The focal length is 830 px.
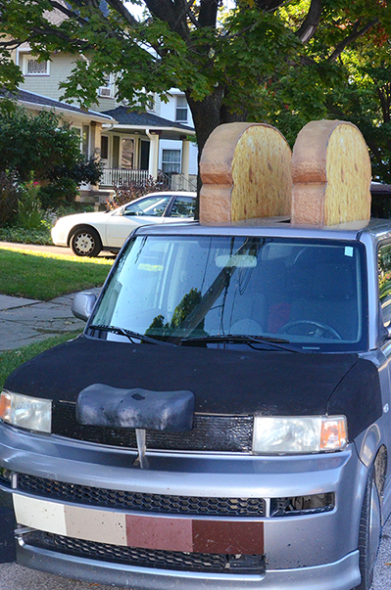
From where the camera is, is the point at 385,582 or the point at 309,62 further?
the point at 309,62

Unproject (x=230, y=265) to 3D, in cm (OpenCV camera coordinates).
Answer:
(20, -16, 461)

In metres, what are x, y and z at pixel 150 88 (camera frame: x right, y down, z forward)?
(-0.48, -2.21, 8.93)

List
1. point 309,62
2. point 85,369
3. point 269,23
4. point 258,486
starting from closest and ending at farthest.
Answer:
1. point 258,486
2. point 85,369
3. point 269,23
4. point 309,62

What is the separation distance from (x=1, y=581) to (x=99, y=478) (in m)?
1.11

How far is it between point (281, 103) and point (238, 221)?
640 cm

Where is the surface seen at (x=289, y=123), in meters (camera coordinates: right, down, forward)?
(2.37, -4.32, 20.95)

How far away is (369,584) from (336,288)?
60.3 inches

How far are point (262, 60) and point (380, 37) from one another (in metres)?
4.48

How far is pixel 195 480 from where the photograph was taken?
3.31 m

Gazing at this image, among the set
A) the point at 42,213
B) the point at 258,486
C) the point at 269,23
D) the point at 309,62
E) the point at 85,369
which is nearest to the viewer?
the point at 258,486

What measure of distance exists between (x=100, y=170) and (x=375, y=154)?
9.74 m

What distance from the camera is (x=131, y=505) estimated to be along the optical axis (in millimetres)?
3441

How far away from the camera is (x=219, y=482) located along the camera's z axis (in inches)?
129

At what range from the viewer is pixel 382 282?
4.69 meters

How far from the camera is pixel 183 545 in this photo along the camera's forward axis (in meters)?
3.34

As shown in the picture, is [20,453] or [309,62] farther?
[309,62]

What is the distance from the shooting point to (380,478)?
165 inches

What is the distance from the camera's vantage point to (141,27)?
9.20 m

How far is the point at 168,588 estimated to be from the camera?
3.38 m

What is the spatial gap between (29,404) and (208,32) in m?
7.07

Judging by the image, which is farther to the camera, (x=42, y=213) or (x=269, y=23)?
(x=42, y=213)

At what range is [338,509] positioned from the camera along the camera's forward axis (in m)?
3.38
